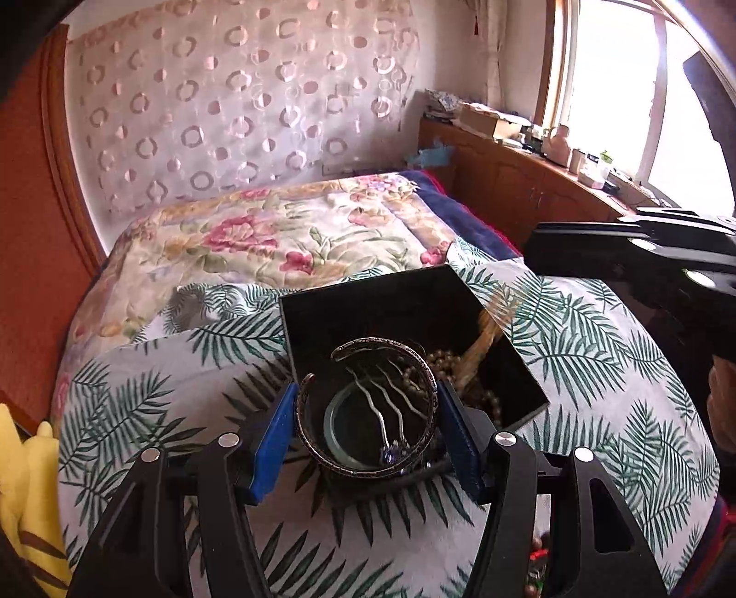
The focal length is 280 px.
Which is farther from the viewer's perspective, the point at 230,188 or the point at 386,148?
the point at 386,148

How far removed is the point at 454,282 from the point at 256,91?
5.963ft

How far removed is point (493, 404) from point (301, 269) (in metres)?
0.641

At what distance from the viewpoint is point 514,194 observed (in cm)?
127.4

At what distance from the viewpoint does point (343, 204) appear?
103.7 centimetres

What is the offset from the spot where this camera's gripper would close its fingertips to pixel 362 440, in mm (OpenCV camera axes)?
(-2, 40, 23)

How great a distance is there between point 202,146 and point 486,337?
6.263ft

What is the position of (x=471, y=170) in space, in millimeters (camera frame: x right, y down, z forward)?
(641, -876, 1496)

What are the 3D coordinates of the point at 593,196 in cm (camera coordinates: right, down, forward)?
(97.6, -50.5, 84.9)

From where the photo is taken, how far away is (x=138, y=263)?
2.266 feet

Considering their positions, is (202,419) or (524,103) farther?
(524,103)

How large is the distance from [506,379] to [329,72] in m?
1.944

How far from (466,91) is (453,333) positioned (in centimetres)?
222.1

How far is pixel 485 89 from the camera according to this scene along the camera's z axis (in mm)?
1355

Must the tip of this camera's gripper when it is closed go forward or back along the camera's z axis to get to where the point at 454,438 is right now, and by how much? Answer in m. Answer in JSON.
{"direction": "back", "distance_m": 0.043}

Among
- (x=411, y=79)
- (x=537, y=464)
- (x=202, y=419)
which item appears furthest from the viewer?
(x=411, y=79)

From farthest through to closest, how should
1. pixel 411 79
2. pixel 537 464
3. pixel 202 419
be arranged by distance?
1. pixel 411 79
2. pixel 202 419
3. pixel 537 464

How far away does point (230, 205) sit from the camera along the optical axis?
1017 millimetres

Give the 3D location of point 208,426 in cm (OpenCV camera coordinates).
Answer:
(-11.3, 8.0, 16.6)

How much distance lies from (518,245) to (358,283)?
1486 mm

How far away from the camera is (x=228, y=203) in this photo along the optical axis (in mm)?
1027

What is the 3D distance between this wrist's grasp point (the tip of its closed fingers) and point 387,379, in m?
0.050

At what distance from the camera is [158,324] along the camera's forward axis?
21.52 inches

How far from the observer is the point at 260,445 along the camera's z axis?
0.242ft

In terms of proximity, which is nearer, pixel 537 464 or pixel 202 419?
pixel 537 464

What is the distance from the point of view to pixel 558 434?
0.168m

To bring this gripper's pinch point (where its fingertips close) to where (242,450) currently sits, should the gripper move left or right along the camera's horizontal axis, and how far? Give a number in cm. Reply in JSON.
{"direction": "left", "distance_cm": 3.7}
